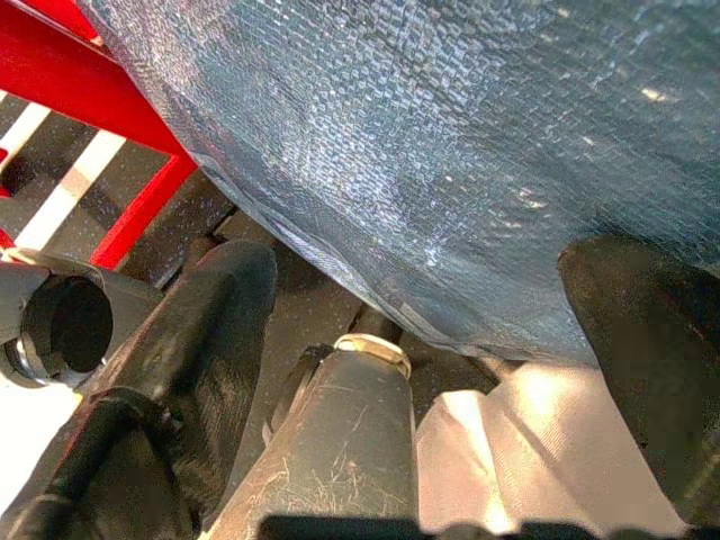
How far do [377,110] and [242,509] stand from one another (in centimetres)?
13.8

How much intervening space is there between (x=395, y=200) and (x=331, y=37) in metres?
0.05

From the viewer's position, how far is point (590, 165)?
81 millimetres

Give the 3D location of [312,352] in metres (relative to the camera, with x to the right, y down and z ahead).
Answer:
(-0.036, 0.065, 0.334)

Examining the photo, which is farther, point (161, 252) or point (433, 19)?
point (161, 252)

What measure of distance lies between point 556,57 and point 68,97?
0.51 m

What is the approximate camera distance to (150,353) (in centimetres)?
5.9

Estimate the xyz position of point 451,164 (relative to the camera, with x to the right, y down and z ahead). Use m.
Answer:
(0.020, -0.021, 0.098)

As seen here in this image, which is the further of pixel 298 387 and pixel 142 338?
pixel 298 387

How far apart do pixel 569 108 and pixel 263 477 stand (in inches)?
6.20

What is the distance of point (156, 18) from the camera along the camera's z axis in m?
0.13

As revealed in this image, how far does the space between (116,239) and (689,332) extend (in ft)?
2.43

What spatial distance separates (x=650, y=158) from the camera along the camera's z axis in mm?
73

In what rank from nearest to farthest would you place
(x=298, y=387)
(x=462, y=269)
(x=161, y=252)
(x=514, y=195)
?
(x=514, y=195)
(x=462, y=269)
(x=298, y=387)
(x=161, y=252)

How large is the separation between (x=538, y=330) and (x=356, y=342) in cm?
23.0

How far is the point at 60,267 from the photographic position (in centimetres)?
37.3

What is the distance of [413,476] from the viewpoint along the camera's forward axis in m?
0.20

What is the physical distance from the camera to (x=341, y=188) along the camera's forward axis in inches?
5.44

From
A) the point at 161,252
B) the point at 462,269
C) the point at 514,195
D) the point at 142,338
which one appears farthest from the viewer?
the point at 161,252

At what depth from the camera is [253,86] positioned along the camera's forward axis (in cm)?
12.1

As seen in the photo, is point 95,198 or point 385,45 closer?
point 385,45

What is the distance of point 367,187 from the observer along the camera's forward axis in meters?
0.13

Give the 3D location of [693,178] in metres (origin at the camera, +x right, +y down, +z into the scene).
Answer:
(0.054, -0.014, 0.073)
